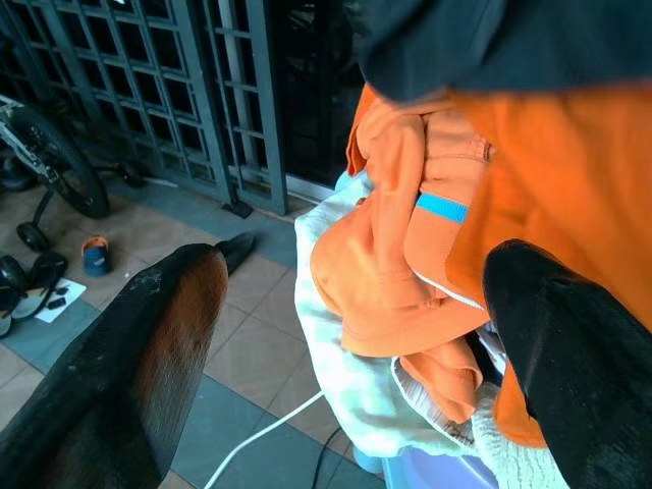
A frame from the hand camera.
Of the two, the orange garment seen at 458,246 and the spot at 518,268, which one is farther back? the orange garment seen at 458,246
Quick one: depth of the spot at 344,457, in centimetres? roughly 80.2 cm
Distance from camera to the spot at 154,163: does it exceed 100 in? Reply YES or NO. NO
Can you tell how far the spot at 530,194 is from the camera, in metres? roughly 0.160 m
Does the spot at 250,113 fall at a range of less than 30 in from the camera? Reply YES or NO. NO
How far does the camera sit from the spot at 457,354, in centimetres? roughly 21.5 cm
